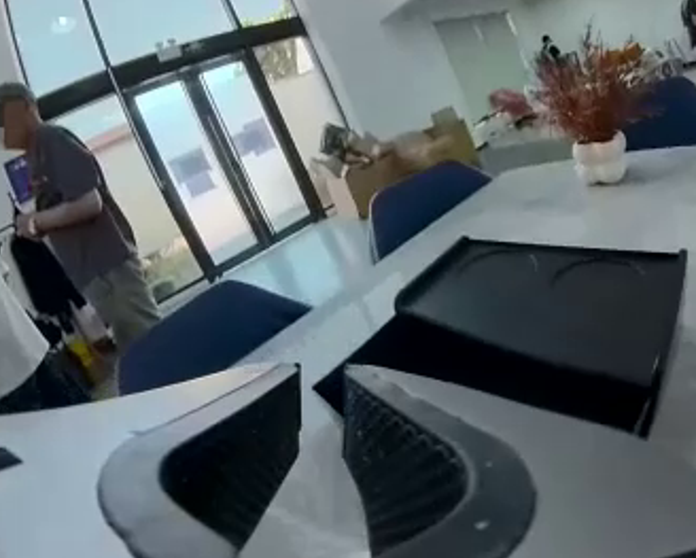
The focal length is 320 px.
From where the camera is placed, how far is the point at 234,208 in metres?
3.543

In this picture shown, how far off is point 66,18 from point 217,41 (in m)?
1.811

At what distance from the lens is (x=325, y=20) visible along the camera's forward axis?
320.1 cm

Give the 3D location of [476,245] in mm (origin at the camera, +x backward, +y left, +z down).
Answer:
(-369, -152, -36)

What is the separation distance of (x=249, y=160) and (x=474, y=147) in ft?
8.723

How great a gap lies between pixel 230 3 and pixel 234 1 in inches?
2.73

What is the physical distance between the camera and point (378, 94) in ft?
12.391

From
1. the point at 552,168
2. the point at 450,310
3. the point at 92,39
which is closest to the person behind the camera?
the point at 450,310

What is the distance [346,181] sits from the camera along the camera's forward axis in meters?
3.322

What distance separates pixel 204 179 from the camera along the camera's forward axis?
329.5 centimetres

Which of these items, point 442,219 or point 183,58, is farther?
point 183,58

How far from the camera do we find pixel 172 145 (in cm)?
302.4

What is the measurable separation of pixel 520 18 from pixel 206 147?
18.248 ft

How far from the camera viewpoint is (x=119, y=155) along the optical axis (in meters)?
2.785

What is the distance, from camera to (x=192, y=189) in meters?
3.256

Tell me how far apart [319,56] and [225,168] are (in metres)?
1.936

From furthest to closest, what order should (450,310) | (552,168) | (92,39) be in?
1. (92,39)
2. (552,168)
3. (450,310)

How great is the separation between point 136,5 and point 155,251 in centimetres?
290.3

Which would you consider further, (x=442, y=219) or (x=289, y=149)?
(x=289, y=149)

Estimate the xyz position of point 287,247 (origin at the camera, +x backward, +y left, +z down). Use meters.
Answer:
(-3.785, 0.722, -0.371)

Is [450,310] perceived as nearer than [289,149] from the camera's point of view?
Yes

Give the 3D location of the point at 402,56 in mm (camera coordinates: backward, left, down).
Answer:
(-3802, -834, -3068)

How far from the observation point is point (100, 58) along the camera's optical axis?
7.597ft
